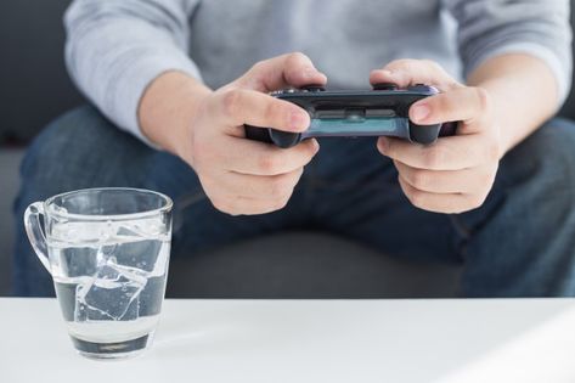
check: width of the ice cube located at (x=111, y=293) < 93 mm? yes
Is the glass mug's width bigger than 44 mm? yes
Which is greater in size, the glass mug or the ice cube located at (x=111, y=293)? the glass mug
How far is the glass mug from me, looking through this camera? 991 mm
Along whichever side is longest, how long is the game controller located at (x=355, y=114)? 147 mm
